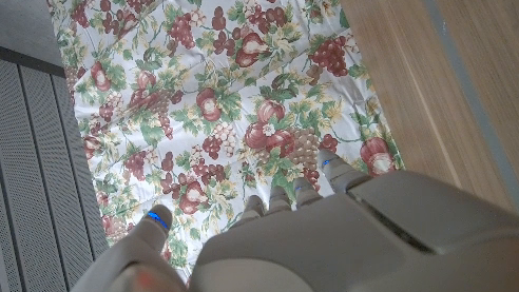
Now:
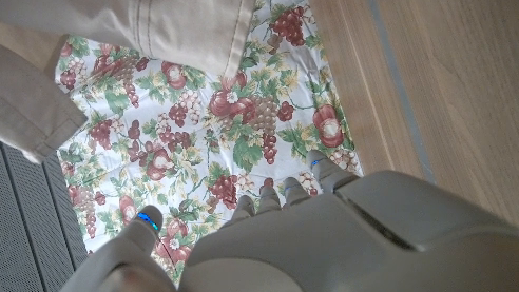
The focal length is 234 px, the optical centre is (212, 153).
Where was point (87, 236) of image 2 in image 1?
hidden
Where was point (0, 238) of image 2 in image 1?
[36, 262]
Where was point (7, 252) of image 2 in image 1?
[41, 276]
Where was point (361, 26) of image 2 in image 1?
[425, 59]
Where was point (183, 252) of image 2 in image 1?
out of view
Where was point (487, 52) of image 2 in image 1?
out of view
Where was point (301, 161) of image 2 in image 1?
hidden
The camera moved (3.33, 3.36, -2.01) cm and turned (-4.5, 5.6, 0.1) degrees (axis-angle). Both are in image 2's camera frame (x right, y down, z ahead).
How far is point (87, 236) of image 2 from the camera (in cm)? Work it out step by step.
Match in image 1: hidden, so can't triangulate
Depth ~ 78.1 cm
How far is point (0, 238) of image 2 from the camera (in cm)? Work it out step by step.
Match in image 1: (36, 262)
Lens distortion: small, but non-square pixels can throw off triangulation
Depth ~ 111.6 cm
